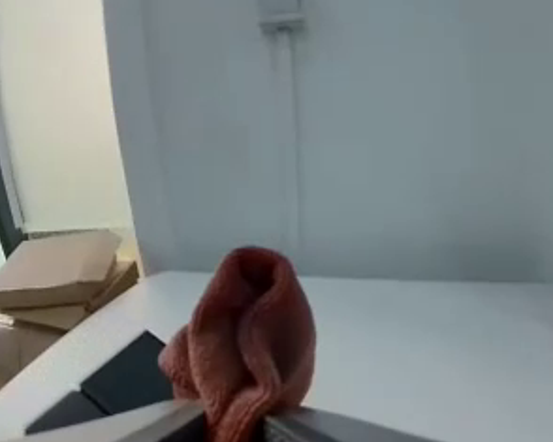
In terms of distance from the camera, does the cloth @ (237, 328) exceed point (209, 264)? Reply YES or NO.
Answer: NO.
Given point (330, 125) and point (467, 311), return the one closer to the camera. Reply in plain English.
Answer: Point (467, 311) is nearer.
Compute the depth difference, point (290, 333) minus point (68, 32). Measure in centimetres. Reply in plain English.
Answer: Just about -67.9 centimetres.
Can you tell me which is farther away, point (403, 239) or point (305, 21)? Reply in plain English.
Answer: Point (403, 239) is the farther one.
